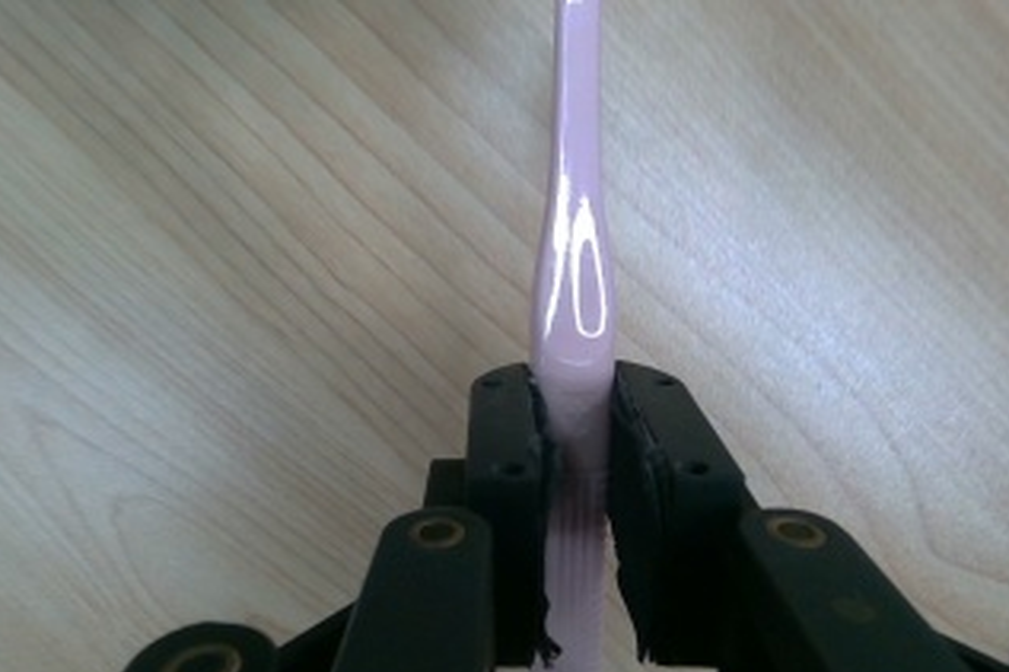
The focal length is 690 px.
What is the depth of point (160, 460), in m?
0.165
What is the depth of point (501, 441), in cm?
8.4
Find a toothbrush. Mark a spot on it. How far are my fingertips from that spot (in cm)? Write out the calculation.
Where the fingertips would meet: pixel (566, 421), depth ≈ 11.2 cm
Toothbrush: pixel (574, 285), depth ≈ 10.2 cm
Forward = object depth - fingertip depth = 10.2 - 11.2 = -1.0 cm
Right of the fingertips ≈ 0.0 cm
Down from the fingertips ≈ -2.1 cm
Total distance = √(forward² + right² + down²) = √((-1.0)² + 0.0² + (-2.1)²) = 2.3 cm
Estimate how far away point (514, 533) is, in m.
0.077
